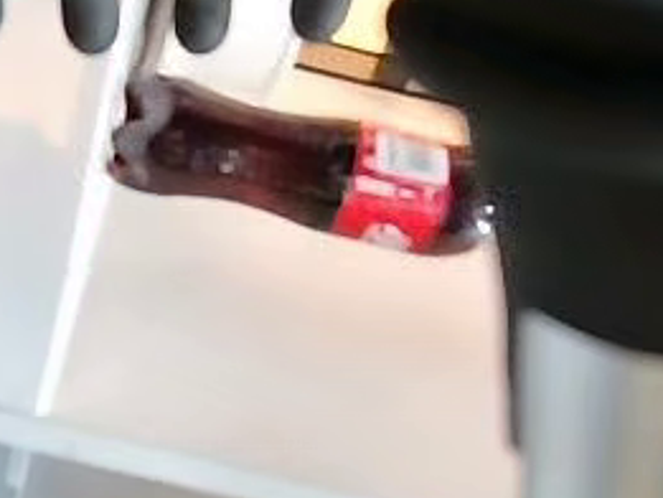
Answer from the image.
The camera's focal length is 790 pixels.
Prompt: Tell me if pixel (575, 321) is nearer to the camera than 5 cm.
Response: No

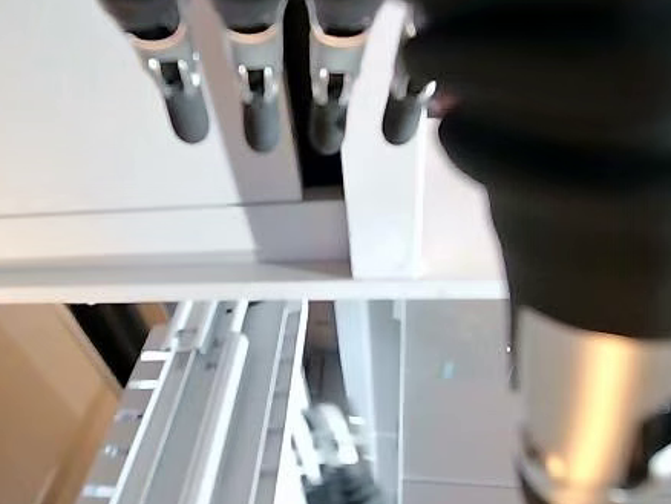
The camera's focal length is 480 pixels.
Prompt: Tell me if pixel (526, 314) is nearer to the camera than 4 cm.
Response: No

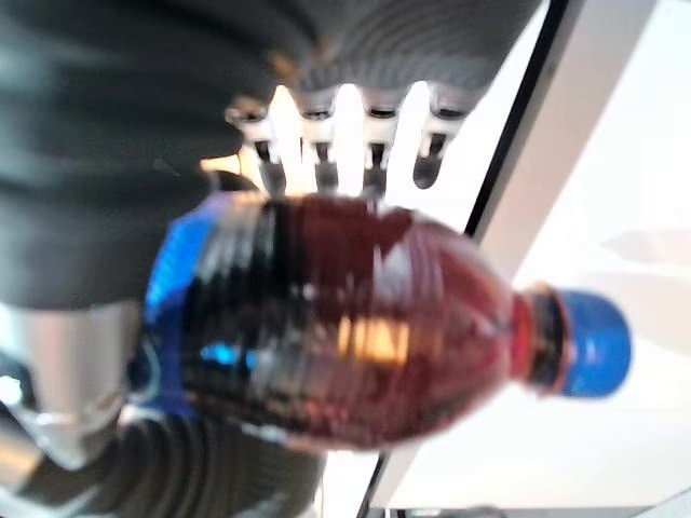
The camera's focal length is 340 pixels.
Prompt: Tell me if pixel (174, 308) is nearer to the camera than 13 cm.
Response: Yes

